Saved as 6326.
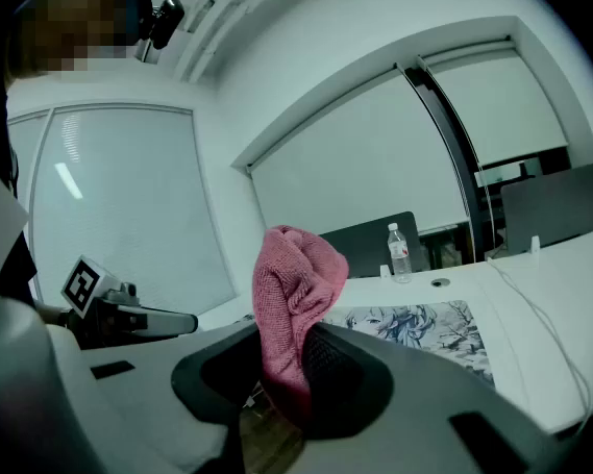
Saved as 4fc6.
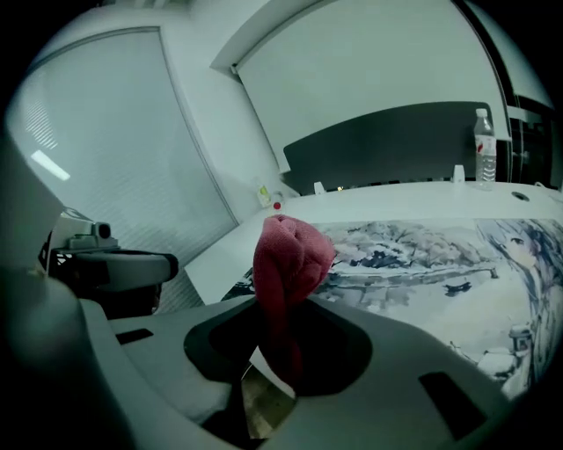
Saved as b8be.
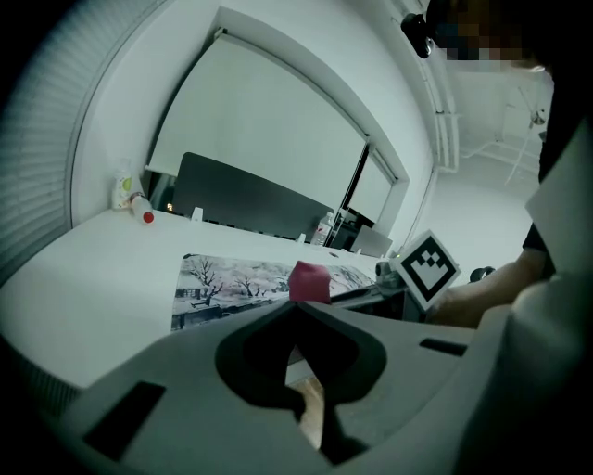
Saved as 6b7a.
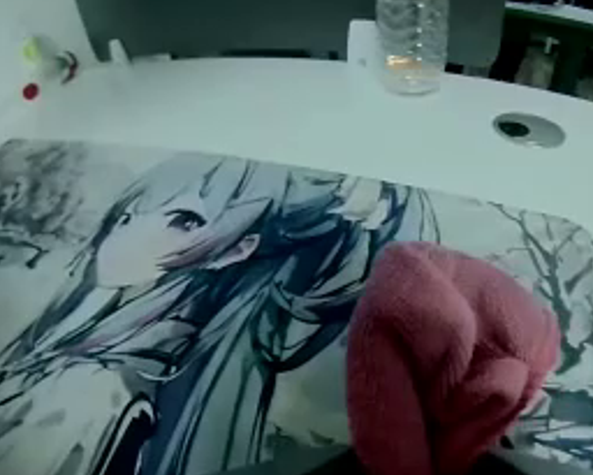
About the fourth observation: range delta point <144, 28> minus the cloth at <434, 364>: 52 cm
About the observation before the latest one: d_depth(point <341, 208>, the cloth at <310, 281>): 107 cm
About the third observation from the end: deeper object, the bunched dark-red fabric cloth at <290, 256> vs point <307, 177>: Point <307, 177>
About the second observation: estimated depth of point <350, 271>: 19 cm
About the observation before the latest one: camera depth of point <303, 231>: 79 cm
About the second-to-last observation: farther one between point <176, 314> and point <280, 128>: Point <280, 128>
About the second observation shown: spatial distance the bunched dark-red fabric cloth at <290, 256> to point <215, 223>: 61 cm
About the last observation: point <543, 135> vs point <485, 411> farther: Point <543, 135>
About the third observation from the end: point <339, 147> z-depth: 42 cm
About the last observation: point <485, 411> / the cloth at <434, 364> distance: 2 cm
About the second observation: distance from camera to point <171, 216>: 47 cm
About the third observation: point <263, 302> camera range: 27 cm
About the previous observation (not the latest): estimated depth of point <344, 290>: 46 cm
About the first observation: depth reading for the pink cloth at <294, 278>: 9 cm
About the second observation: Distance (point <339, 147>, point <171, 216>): 72 cm
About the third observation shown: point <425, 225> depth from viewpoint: 207 cm
